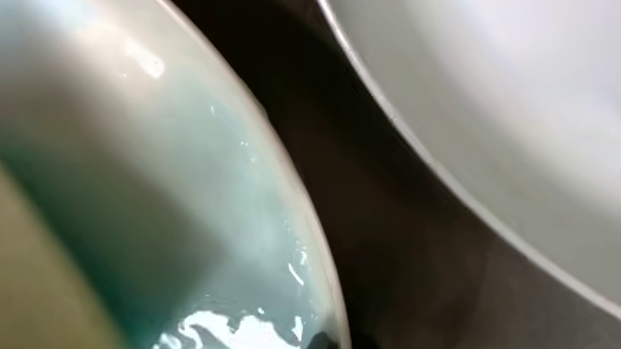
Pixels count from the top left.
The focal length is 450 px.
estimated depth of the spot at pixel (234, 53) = 9 centimetres
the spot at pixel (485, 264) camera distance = 9 centimetres
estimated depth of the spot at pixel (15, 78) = 12 centimetres
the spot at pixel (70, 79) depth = 11 centimetres
